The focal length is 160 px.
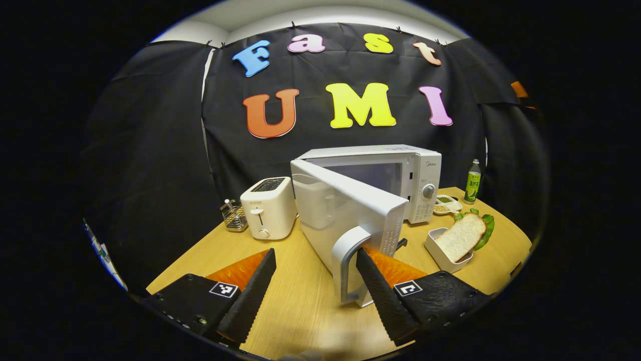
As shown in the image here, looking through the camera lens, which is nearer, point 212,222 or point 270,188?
point 270,188

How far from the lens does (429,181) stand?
36.2 centimetres

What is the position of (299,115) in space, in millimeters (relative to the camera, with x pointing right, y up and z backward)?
(-97, 385, -731)

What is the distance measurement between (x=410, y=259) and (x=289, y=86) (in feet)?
3.105

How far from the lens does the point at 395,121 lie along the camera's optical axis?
0.722m

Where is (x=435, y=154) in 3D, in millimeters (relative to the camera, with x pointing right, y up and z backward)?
(312, 87, -337)

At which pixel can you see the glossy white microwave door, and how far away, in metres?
(345, 215), 0.177 metres

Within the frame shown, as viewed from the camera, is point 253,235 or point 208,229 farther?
point 208,229

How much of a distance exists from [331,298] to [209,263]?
1.109ft

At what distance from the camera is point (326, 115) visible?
28.88 inches

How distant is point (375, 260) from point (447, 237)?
320mm

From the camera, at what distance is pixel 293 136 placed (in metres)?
0.759

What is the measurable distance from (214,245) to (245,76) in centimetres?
94.7

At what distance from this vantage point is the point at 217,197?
0.781 m

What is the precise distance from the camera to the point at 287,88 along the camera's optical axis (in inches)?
27.07

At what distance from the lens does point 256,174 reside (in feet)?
2.620

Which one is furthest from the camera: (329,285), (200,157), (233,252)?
(200,157)

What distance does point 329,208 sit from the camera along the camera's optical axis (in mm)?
218
